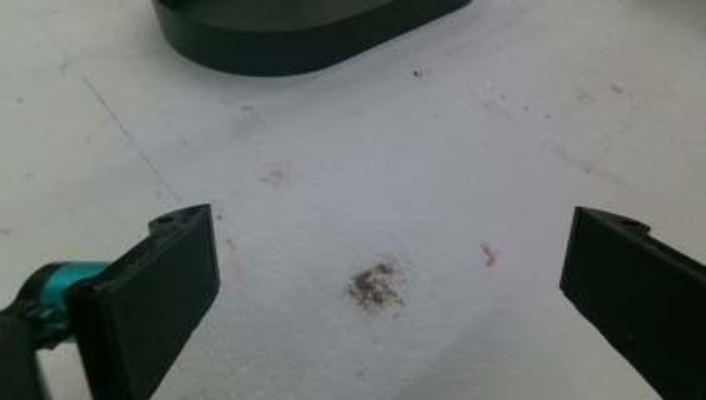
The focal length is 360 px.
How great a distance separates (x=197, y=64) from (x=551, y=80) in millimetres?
245

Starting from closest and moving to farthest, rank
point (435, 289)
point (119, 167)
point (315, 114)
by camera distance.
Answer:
point (435, 289), point (119, 167), point (315, 114)

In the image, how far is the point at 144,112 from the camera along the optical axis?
200 mm

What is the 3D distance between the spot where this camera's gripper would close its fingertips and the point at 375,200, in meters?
0.065

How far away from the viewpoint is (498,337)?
14.3 centimetres

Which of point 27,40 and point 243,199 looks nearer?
point 243,199

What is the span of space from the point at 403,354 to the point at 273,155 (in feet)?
0.376

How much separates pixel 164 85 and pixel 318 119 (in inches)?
3.77

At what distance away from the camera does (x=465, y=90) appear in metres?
0.242

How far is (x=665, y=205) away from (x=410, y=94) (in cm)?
15.6

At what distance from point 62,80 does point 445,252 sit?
23.6 centimetres

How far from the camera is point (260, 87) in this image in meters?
0.223

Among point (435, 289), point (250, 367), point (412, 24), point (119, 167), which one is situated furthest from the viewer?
point (412, 24)

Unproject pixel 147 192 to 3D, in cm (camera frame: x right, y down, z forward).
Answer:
(-9.7, -0.4, 16.9)

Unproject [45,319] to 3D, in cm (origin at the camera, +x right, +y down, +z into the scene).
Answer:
(-5.5, 2.1, 6.4)

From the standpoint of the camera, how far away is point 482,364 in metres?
0.136

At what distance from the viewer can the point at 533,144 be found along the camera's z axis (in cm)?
21.6

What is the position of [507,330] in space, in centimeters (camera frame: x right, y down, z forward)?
(6.2, 5.3, 14.5)

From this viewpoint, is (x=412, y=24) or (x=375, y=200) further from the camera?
(x=412, y=24)

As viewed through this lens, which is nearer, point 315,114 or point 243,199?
point 243,199

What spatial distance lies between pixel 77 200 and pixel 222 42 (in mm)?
114

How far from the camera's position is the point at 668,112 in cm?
24.9

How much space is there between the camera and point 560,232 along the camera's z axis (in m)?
0.178

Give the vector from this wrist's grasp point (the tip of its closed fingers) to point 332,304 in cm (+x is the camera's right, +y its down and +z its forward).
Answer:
(-1.8, 3.4, 3.1)

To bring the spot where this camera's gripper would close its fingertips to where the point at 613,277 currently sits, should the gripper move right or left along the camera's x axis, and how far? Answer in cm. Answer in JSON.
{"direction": "right", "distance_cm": 4.9}

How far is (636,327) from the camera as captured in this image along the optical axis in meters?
0.075

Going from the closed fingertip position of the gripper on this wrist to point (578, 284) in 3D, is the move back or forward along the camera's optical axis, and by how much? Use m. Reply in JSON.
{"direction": "back", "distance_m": 0.023}
